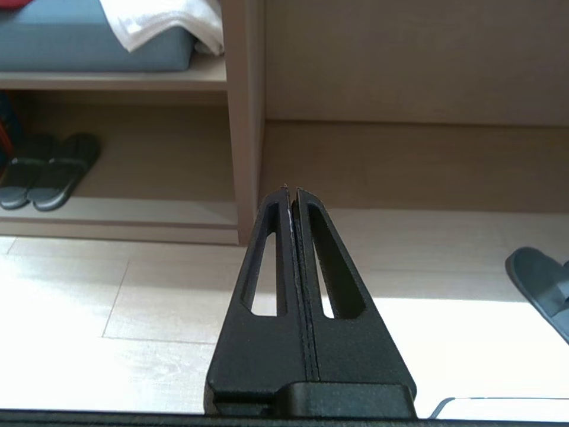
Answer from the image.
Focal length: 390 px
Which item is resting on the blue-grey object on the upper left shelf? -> A white cloth
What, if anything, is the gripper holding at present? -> The gripper is not holding anything.
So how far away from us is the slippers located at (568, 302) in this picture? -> 832 mm.
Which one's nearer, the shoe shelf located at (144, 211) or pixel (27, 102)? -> The shoe shelf located at (144, 211).
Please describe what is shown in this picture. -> A closed black gripper extends over a light-coloured floor in front of wooden shelving, with a pair of dark slippers in the lower left compartment and another dark slipper partly visible at the right.
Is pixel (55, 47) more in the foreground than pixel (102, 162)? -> Yes.
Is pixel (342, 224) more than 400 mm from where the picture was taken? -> Yes.
